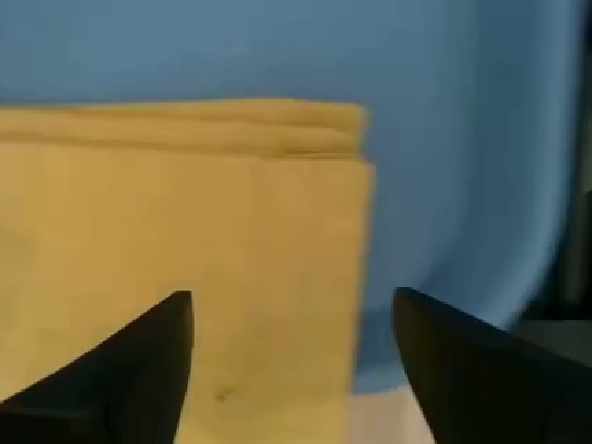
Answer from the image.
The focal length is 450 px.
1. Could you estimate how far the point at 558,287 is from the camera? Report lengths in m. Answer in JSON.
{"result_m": 0.177}
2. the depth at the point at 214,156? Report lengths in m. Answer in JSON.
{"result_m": 0.153}
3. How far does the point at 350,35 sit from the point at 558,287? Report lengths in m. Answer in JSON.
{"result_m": 0.121}
